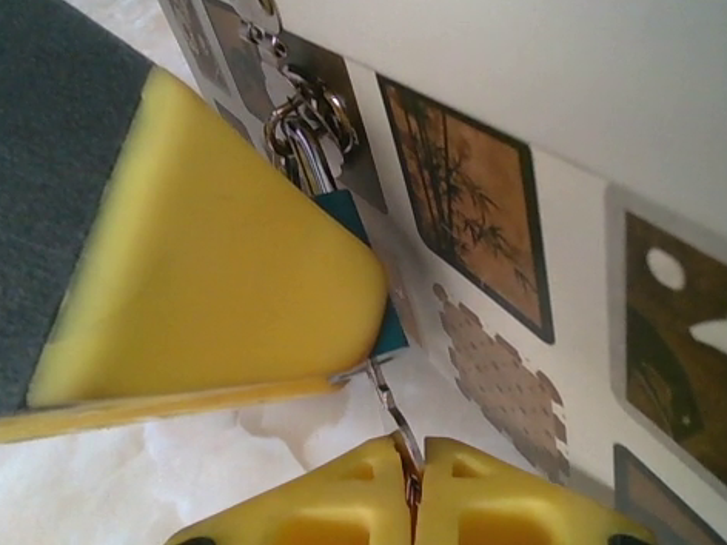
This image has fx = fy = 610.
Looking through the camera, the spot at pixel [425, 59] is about 63 millimeters away.
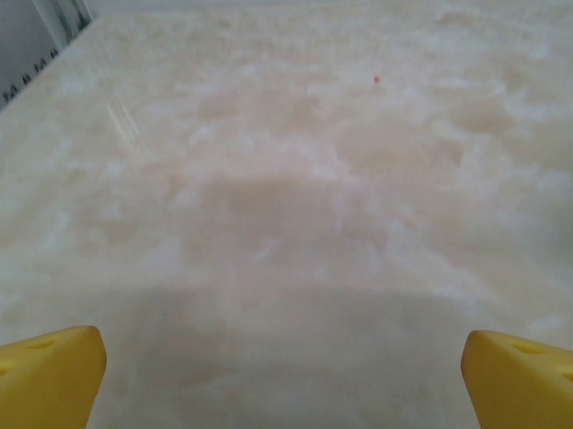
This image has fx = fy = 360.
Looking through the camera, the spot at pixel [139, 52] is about 328 millimeters away.
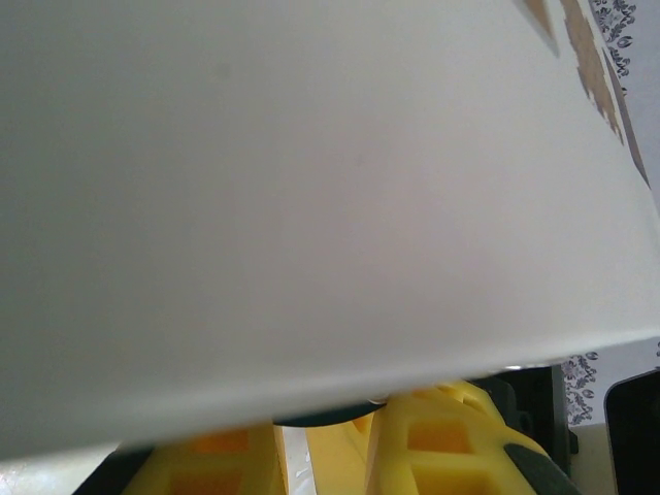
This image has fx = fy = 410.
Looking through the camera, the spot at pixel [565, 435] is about 147 millimeters away.
